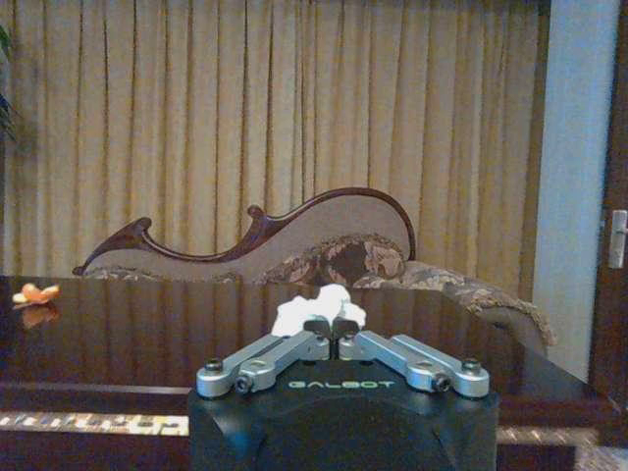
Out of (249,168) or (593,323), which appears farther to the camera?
(249,168)

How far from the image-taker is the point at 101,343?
421 mm

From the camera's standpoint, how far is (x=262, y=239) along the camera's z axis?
6.341 ft

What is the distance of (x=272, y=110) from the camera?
93.05 inches

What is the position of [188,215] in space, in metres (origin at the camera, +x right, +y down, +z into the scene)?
(-0.765, -0.143, 2.423)

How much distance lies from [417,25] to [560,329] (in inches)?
76.22

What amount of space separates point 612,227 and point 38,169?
306.2cm

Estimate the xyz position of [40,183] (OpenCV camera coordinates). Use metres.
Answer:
(-1.679, -0.343, 2.371)

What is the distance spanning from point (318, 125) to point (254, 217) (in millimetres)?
844

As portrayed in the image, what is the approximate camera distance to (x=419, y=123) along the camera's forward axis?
2.41m

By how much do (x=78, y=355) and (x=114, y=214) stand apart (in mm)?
2274

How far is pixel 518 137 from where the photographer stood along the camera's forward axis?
8.020 ft

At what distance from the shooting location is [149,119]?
235.8cm

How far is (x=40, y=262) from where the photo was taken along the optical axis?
2366mm

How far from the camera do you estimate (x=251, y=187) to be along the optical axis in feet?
7.80

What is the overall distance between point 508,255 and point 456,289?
5.011ft

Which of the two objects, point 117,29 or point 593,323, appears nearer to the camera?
point 593,323

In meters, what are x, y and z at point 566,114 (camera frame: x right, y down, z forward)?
(1.249, -0.603, 1.853)

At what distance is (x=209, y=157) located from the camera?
2.38m

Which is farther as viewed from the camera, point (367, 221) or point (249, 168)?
point (249, 168)

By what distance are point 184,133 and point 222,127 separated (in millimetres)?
234
